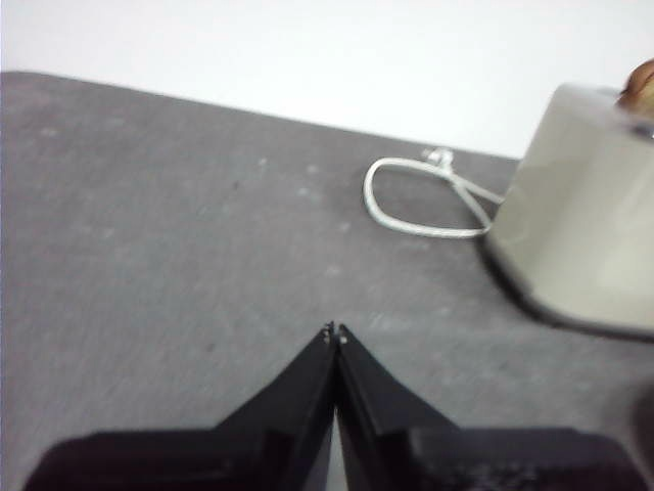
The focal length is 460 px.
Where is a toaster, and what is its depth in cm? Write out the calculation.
Pixel: (582, 215)
Endpoints: (569, 84), (569, 326)
Size in the image = 326 - 84 = 242 px
Actual size: about 21.0 cm
Depth = focal length * actual size / size in the image = 460 * 21.0 / 242 = 39.9 cm
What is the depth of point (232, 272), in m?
0.381
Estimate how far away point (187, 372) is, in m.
0.286
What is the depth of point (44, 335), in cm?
28.7
